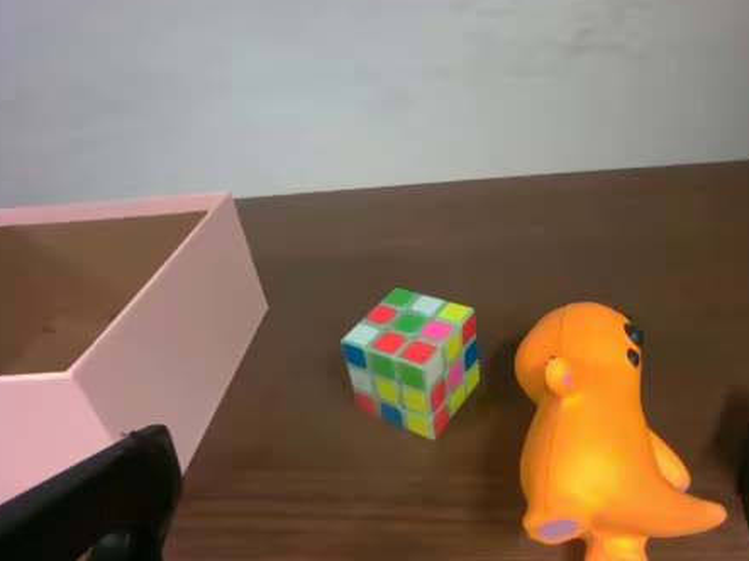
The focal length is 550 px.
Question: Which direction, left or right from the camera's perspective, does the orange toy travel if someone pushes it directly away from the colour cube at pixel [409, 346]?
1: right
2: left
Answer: 1

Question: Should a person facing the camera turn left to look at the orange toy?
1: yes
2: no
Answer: 1

